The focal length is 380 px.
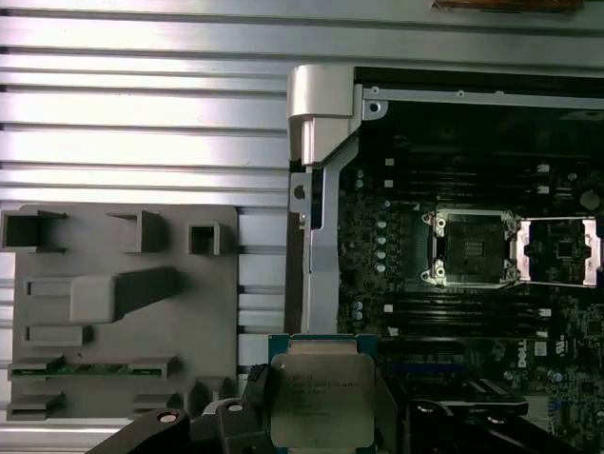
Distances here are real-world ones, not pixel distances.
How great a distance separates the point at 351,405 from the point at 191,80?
350mm

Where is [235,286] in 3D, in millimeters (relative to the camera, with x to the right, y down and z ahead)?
(-66, 59, 372)

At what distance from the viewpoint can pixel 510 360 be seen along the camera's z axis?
0.359m

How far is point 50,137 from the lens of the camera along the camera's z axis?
38.1 cm

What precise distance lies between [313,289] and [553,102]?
177mm

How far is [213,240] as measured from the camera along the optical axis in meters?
0.364

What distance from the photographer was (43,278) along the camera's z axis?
0.355 meters

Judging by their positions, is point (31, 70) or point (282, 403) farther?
point (31, 70)

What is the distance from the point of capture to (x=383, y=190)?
0.362 metres

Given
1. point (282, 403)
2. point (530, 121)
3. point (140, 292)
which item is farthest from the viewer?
point (140, 292)

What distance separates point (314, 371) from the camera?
0.152 m

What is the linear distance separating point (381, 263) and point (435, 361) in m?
0.106

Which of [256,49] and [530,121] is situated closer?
[530,121]

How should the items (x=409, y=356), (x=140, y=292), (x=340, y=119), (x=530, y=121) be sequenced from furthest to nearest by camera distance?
1. (x=409, y=356)
2. (x=140, y=292)
3. (x=530, y=121)
4. (x=340, y=119)

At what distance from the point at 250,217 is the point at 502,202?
24.8cm

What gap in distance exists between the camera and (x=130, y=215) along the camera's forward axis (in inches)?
13.44

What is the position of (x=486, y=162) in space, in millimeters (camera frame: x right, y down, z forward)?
(180, -63, 367)

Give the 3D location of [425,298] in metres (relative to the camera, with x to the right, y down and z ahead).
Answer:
(0.118, 0.068, 0.360)

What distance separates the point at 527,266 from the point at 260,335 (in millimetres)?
264

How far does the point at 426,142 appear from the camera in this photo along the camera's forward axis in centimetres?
33.3

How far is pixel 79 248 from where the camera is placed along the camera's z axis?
14.52 inches

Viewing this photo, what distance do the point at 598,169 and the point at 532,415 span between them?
9.76 inches
